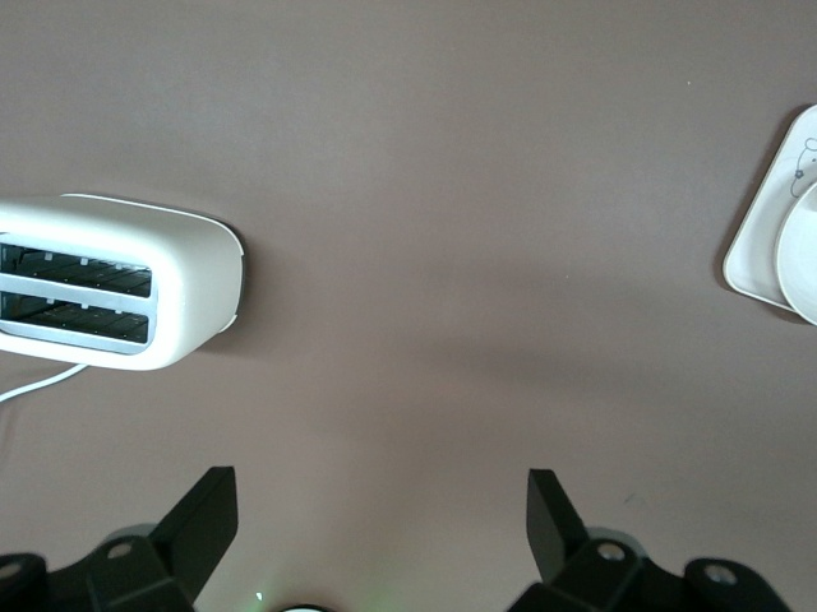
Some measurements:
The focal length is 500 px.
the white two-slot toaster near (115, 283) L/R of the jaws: left
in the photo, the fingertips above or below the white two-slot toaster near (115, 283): below
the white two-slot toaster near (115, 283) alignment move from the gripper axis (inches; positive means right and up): [-10.5, 2.4]
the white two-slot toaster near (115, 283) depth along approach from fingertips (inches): 11.8
